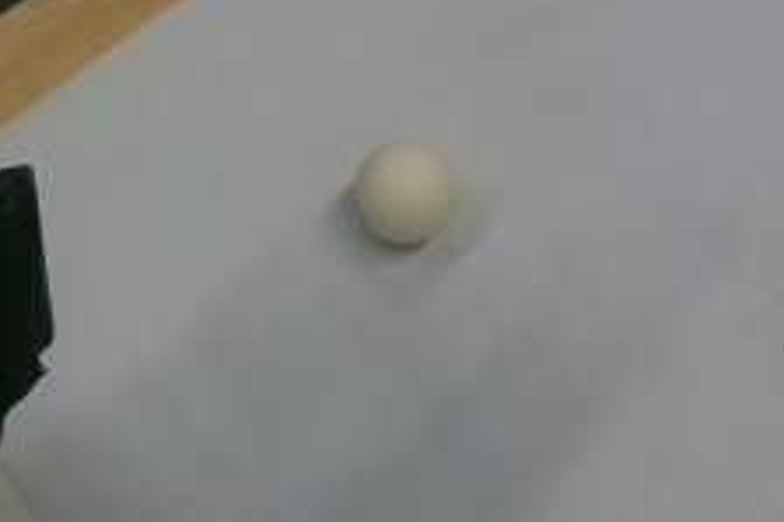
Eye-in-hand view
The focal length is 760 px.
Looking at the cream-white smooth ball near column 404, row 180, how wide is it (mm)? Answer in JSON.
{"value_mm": 38}
